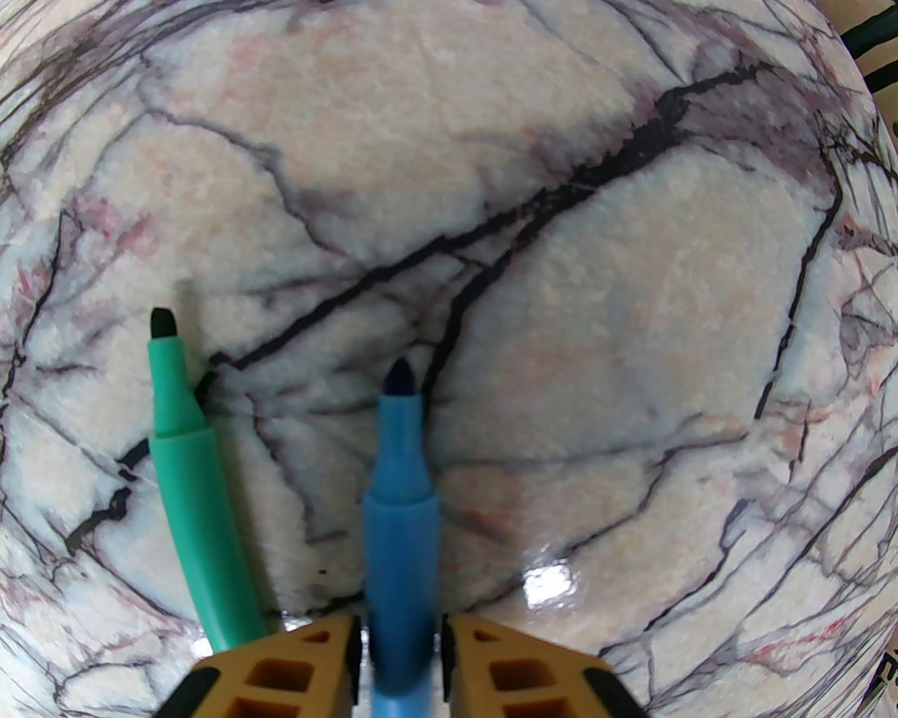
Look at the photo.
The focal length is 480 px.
1. If a curtain were drawn across the photo starting from the left edge, would the green pen at (189, 477) be hidden before the centre is?
yes
2. Would pushing the green pen at (189, 477) away from the blue pen at (399, 519) send it rightward in this image?
no
